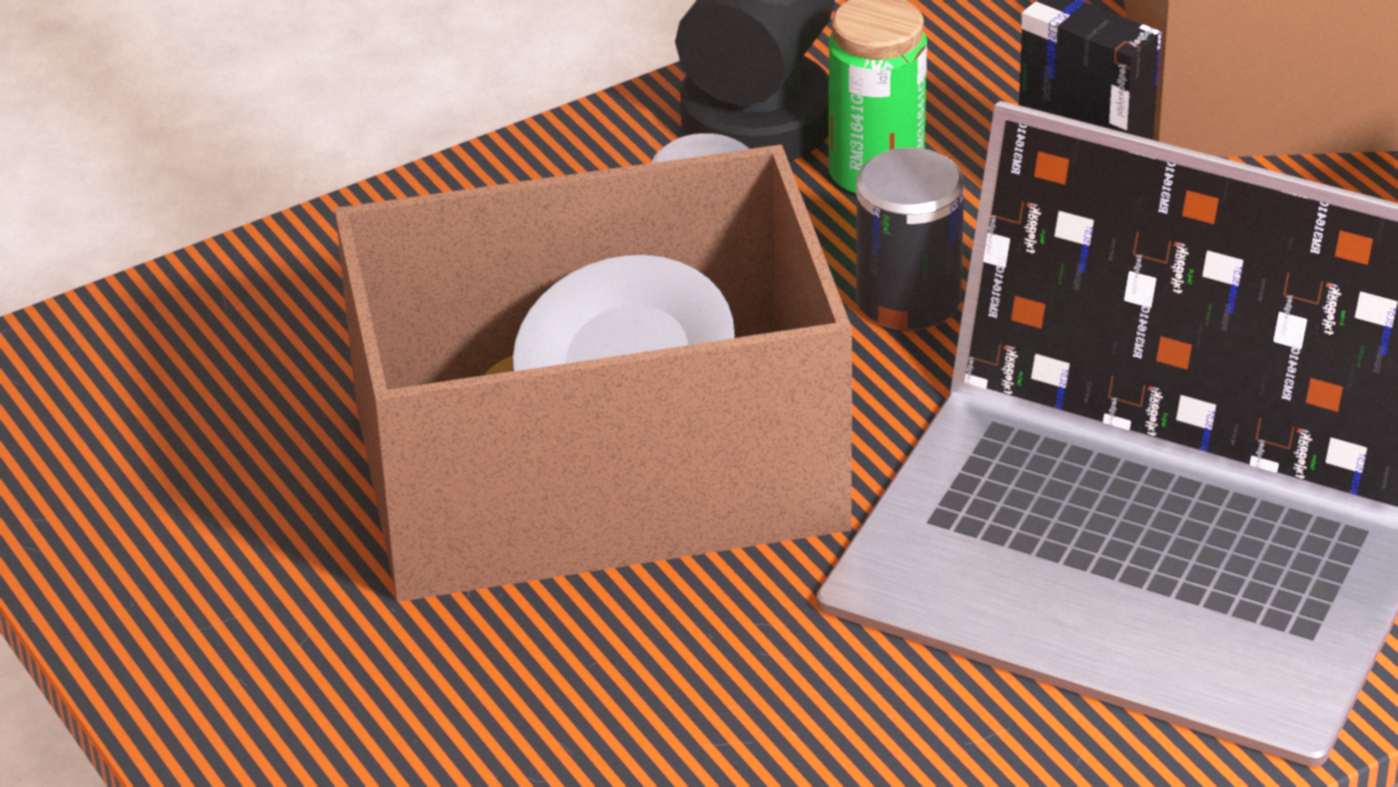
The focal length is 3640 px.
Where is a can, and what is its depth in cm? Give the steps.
Position in the image: (909, 239)
Edge pixels: (907, 330), (911, 148)
Size in the image = √((911 - 907)² + (330 - 148)²) = 182 px
Real size ≈ 12.6 cm
Depth = focal length × real size / size in the image = 3640 × 12.6 / 182 = 252.0 cm
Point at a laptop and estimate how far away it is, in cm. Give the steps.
Position in the image: (1156, 441)
Edge pixels: (1079, 692), (1246, 165)
Size in the image = √((1246 - 1079)² + (692 - 165)²) = 553 px
Real size ≈ 35.8 cm
Depth = focal length × real size / size in the image = 3640 × 35.8 / 553 = 235.6 cm
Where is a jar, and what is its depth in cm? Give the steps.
Position in the image: (875, 84)
Edge pixels: (829, 96), (925, 96)
Size in the image = 925 - 829 = 96 px
Real size ≈ 6.9 cm
Depth = focal length × real size / size in the image = 3640 × 6.9 / 96 = 261.6 cm
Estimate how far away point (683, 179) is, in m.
2.416
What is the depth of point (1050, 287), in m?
2.413
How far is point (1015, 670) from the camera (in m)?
2.274
